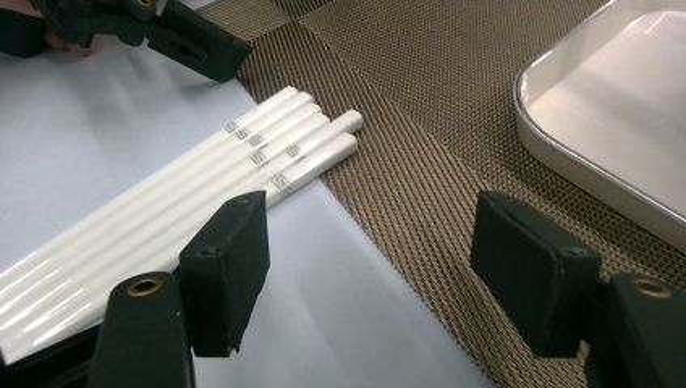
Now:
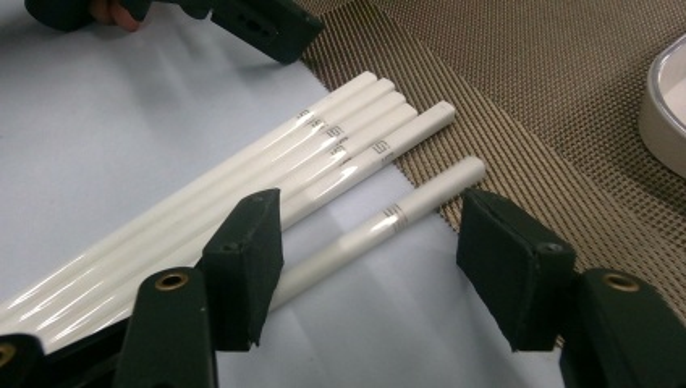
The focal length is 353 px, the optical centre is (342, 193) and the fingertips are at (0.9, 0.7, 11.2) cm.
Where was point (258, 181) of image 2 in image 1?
[187, 185]
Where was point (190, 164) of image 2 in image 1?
[131, 173]
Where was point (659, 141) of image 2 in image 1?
[528, 139]
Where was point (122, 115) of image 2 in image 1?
[73, 132]
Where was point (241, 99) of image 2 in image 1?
[181, 115]
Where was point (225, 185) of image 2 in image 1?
[159, 190]
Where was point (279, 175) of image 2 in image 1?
[205, 179]
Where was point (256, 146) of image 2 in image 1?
[188, 155]
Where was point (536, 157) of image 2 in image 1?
[431, 155]
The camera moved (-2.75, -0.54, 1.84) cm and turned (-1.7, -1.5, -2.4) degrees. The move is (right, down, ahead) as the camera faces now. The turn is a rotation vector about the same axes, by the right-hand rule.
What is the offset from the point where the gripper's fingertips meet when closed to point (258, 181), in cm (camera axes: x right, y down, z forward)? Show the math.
Same point in image 1: (187, 185)
Lens distortion: small
With the camera's turn undone = (187, 185) rotated by (1.7, 1.5, 2.4) degrees = (198, 168)
Parallax in x = 198 - 258 = -60 px
Pixels from centre = 198 - 342 = -144 px
Depth = (focal length * move right - pixels from centre * move ahead) / parallax = (353 * (-2.75) - (-144) * 1.84) / (-60) = (-970.75 - (-264.96)) / (-60) = -705.79 / (-60) = 11.8 cm
Right of the camera = (x - centre x) * depth / focal length = (258 - 342) * 11.8 / 353 = -2.8 cm
Down from the camera = (y - centre y) * depth / focal length = (181 - 193) * 11.8 / 353 = -0.4 cm
From the fingertips = (right, down, depth) - fingertips = (-2.8, -0.4, 11.8) - (0.9, 0.7, 11.2) = (-3.7, -1.1, 0.6) cm
Between the fingers? maybe
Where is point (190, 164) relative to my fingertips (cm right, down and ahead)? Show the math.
Same point in image 1: (131, 173)
Lens distortion: small
With the camera's turn undone = (131, 173) rotated by (1.7, 1.5, 2.4) degrees = (144, 154)
Parallax in x = 144 - 190 = -46 px
Pixels from centre = 144 - 342 = -198 px
Depth = (focal length * move right - pixels from centre * move ahead) / parallax = (353 * (-2.75) - (-198) * 1.84) / (-46) = (-970.75 - (-364.32)) / (-46) = -606.43 / (-46) = 13.2 cm
Right of the camera = (x - centre x) * depth / focal length = (190 - 342) * 13.2 / 353 = -5.7 cm
Down from the camera = (y - centre y) * depth / focal length = (164 - 193) * 13.2 / 353 = -1.1 cm
From the fingertips = (right, down, depth) - fingertips = (-5.7, -1.1, 13.2) - (0.9, 0.7, 11.2) = (-6.6, -1.8, 2.0) cm
Between the fingers? no
